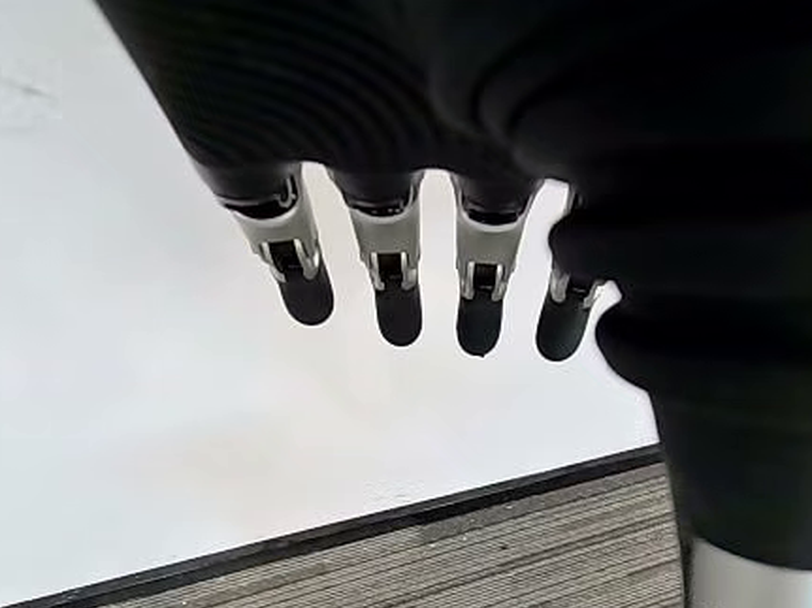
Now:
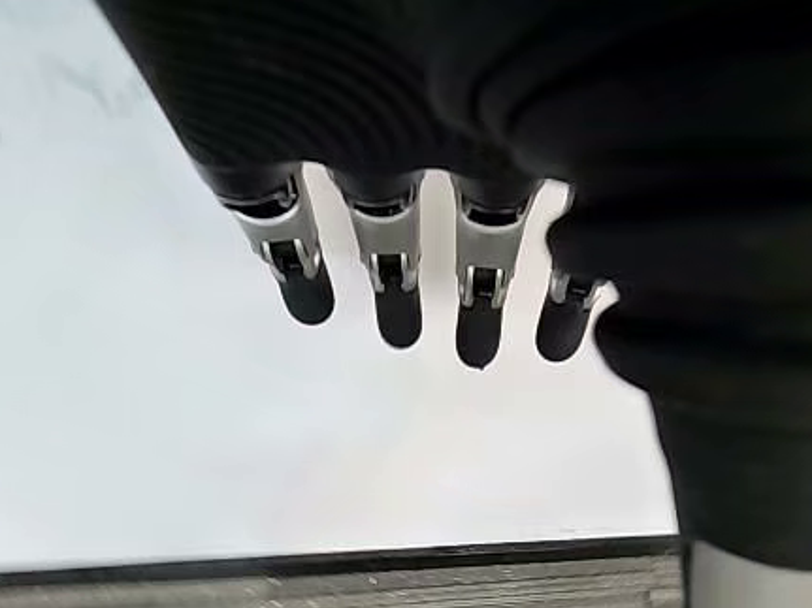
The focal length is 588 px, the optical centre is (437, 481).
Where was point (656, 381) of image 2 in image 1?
on the gripper
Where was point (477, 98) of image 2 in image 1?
on the gripper
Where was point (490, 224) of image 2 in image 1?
on the gripper
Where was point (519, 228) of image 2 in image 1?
on the gripper
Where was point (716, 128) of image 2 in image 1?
on the gripper
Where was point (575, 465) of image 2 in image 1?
hidden
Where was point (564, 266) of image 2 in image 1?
on the gripper
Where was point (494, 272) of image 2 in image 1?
on the gripper
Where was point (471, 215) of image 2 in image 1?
on the gripper
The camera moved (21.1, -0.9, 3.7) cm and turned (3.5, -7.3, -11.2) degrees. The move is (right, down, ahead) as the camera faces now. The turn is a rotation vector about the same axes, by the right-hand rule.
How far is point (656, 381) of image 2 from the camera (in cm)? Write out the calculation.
Same point in image 1: it moves with the camera, so can't triangulate
Estimated depth ≈ 5.9 cm
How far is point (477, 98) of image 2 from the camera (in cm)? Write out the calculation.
Same point in image 1: it moves with the camera, so can't triangulate
Estimated depth ≈ 5.8 cm
